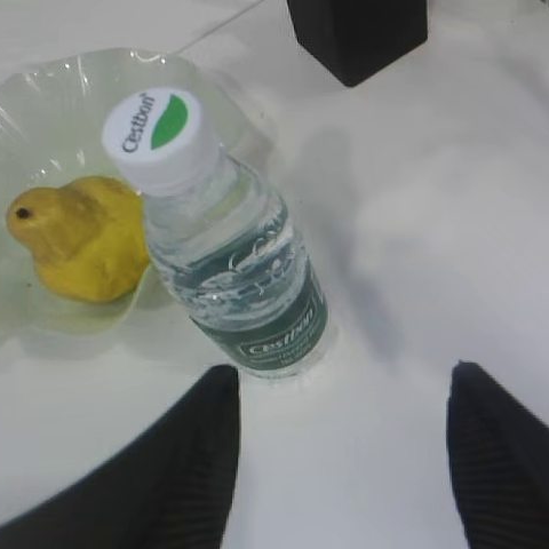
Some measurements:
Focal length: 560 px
| range to the pear at (79, 236) from gripper tips | 232 millimeters |
| range to the plate at (33, 104) from gripper tips | 369 millimeters |
| fingertips → the bottle at (236, 257) | 100 millimeters |
